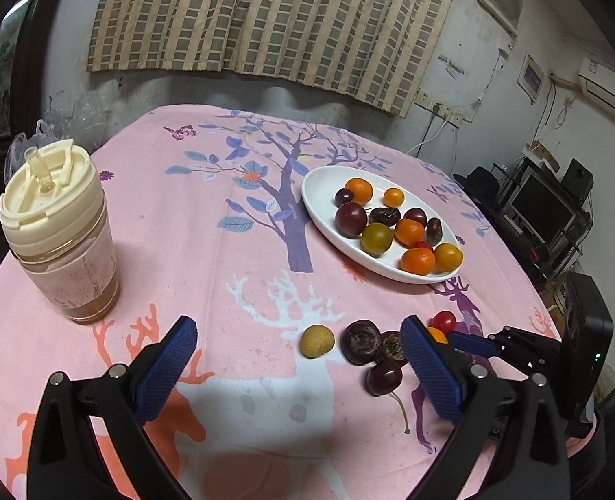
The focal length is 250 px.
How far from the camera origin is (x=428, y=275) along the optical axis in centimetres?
29.7

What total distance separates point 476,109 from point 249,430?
1.591 meters

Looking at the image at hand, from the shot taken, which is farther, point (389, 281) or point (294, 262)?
point (389, 281)

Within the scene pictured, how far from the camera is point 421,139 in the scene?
112.1 cm

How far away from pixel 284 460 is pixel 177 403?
0.081 m

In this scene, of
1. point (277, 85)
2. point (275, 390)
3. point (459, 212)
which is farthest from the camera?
point (277, 85)

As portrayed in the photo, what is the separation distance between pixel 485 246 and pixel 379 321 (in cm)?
38.4

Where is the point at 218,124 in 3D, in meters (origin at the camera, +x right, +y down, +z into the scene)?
(-0.186, -0.265, 0.457)

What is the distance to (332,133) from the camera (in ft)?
1.924

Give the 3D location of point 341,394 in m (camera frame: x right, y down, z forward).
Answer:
(0.027, 0.113, 0.172)

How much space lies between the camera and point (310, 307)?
0.224 metres

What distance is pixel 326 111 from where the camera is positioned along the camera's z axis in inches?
38.67

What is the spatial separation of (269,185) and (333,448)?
323mm

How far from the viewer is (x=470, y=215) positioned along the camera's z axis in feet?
1.752

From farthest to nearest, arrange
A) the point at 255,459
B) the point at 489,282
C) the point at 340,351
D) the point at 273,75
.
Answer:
the point at 273,75 > the point at 489,282 > the point at 340,351 > the point at 255,459

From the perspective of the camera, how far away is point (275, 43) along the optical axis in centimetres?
65.7

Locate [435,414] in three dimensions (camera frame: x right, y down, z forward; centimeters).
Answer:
(12.0, 15.1, 17.2)

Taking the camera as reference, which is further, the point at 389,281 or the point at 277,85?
the point at 277,85

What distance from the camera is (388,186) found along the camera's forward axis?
1.423 ft

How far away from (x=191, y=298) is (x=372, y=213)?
0.258m

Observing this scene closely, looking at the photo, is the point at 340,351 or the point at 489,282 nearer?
the point at 340,351

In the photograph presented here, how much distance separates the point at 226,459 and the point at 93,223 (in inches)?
6.69

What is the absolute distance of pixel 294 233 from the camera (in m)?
0.290
